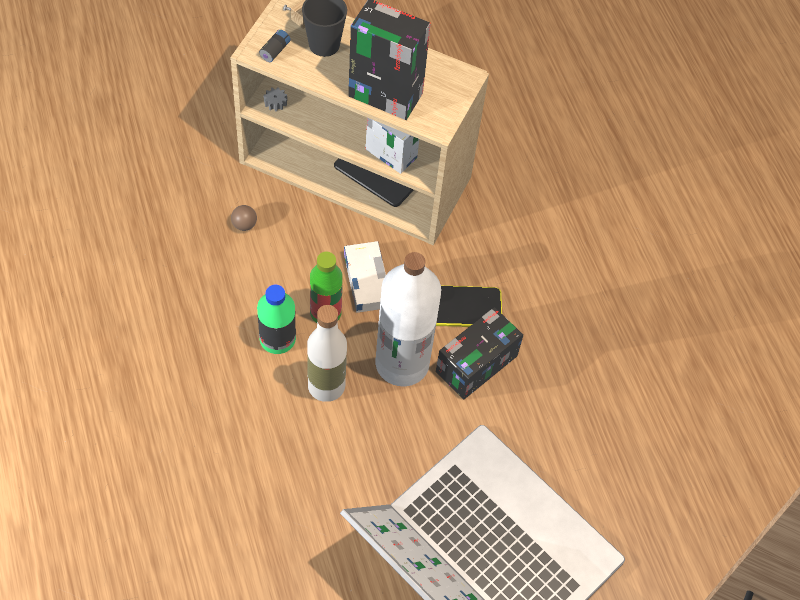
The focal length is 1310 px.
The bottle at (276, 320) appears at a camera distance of 2.03m.
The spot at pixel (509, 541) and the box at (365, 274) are 0.51m apart.
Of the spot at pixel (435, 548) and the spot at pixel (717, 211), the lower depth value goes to the spot at pixel (435, 548).
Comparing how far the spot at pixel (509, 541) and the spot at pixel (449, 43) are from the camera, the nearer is the spot at pixel (509, 541).
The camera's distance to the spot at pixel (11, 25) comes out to 2.44m.
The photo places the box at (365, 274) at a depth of 2.18m.
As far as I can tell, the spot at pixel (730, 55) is 2.50m from the camera.
